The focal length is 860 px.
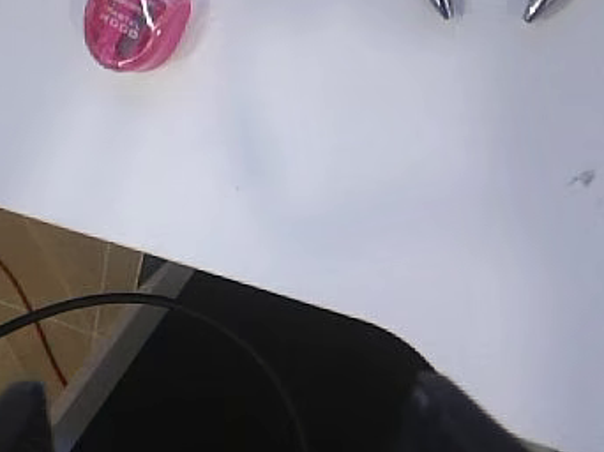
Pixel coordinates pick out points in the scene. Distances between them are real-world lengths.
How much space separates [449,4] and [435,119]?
40mm

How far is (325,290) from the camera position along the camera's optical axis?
338 mm

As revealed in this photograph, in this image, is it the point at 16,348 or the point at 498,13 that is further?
the point at 16,348

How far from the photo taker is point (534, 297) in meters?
0.31

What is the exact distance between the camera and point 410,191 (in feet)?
1.05

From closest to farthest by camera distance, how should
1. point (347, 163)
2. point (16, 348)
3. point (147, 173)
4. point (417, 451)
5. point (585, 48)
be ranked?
point (417, 451)
point (585, 48)
point (347, 163)
point (147, 173)
point (16, 348)

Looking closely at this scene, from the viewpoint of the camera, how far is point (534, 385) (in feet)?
1.04

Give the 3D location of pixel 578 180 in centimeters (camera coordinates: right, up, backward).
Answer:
(9.3, 1.5, -30.3)

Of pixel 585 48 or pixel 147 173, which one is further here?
pixel 147 173

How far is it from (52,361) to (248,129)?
1.07 meters

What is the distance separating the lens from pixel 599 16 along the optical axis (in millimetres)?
293

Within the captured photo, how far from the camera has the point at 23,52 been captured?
364mm

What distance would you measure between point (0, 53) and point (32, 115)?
0.100ft

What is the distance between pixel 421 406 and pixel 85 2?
0.938ft

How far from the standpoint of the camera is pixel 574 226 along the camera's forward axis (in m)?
0.31

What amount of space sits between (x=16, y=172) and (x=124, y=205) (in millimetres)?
55

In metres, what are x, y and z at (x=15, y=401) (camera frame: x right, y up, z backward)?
(-0.036, -0.022, -0.107)

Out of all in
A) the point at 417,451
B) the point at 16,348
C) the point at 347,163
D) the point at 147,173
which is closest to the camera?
the point at 417,451

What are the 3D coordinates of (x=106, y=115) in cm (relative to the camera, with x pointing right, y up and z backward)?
(-8.1, 4.6, -35.6)

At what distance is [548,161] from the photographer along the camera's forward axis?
30.5 cm

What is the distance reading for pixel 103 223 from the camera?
0.36 metres

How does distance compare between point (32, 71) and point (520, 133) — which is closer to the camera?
point (520, 133)

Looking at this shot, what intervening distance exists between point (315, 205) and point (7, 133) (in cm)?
14.4
